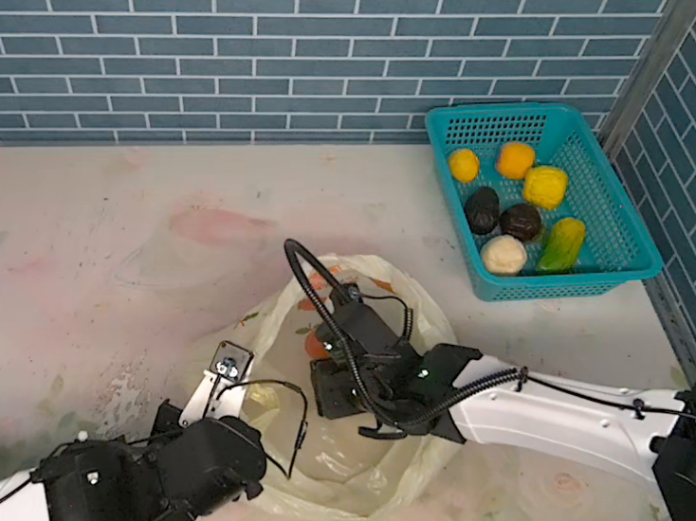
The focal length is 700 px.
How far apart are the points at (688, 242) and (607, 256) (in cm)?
13.2
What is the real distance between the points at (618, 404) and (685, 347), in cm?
66.3
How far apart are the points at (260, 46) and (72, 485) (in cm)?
77.3
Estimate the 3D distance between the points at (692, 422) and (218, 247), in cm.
72.0
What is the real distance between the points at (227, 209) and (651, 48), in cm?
72.6
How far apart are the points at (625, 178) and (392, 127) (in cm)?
42.8
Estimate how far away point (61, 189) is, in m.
1.181
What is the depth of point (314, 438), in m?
0.884
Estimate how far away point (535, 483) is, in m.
0.871
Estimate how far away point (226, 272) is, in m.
1.080
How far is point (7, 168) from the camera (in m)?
1.229
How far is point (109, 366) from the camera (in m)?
0.970
